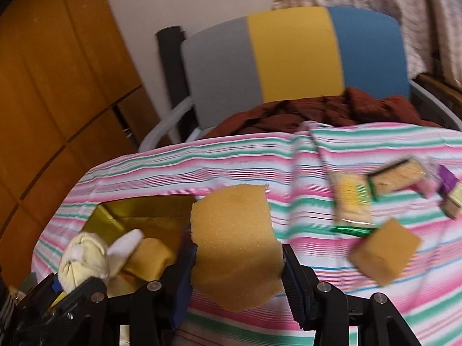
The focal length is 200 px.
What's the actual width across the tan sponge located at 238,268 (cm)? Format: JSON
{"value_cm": 4.7}

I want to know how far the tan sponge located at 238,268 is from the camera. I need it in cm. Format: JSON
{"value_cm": 10.0}

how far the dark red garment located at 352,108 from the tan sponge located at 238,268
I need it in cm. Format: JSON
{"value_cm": 67.5}

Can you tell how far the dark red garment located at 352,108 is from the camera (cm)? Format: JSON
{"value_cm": 53.9}

